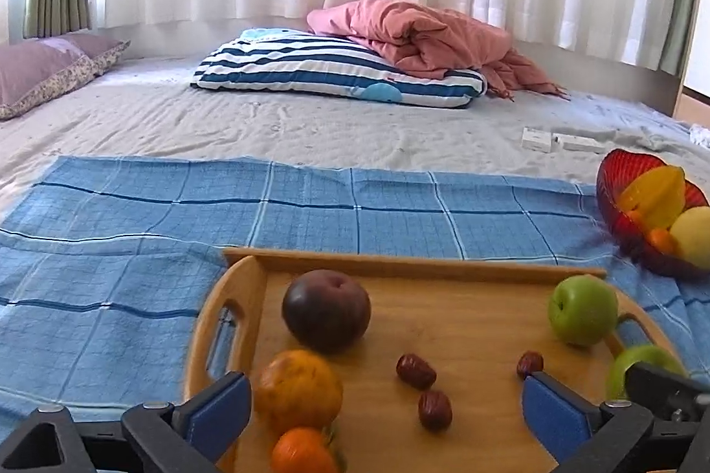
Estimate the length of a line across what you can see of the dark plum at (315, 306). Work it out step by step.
True size ≈ 6.5 cm
Edge pixels: (285, 293), (366, 329)
Size in the image = sqrt((366 - 285)^2 + (329 - 293)^2) = 89 px
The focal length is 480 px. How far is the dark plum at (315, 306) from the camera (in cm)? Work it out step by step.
Depth = focal length * true size / size in the image = 480 * 6.5 / 89 = 35.1 cm
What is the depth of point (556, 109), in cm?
129.6
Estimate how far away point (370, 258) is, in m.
0.443
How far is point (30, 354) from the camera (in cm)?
30.3
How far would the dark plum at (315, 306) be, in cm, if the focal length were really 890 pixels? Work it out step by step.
Depth = focal length * true size / size in the image = 890 * 6.5 / 89 = 65.0 cm
